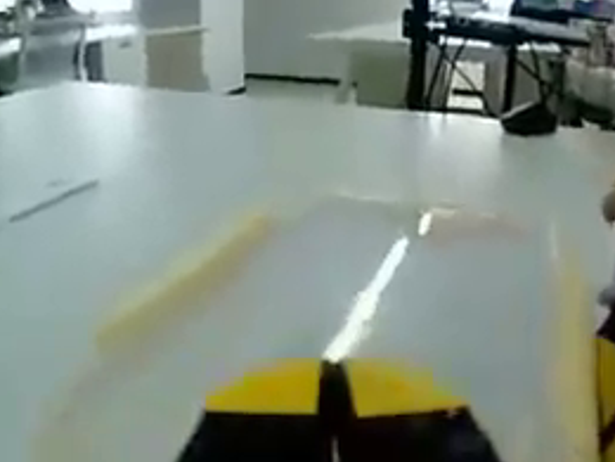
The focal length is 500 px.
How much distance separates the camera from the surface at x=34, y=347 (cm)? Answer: Looks like 25.2 centimeters.
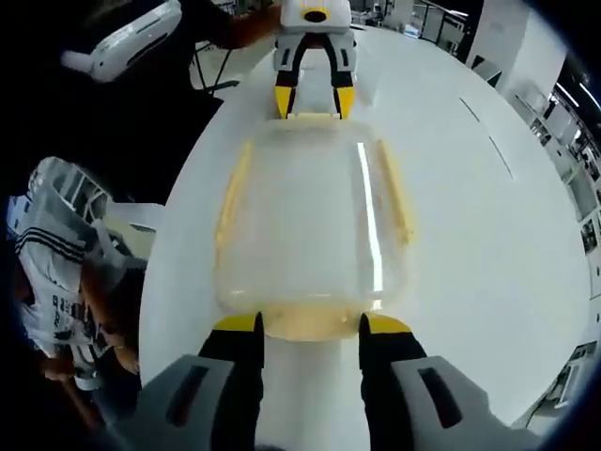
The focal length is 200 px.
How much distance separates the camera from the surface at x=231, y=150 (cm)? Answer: Looks like 23.4 centimeters.
